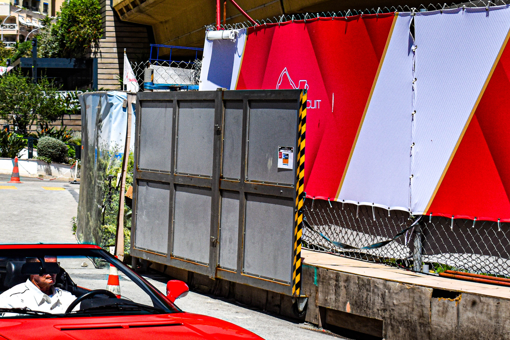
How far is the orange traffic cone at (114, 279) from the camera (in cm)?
745.7
